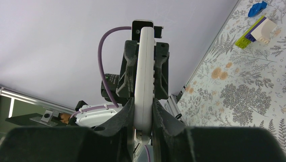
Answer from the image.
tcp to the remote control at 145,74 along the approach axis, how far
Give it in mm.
13 mm
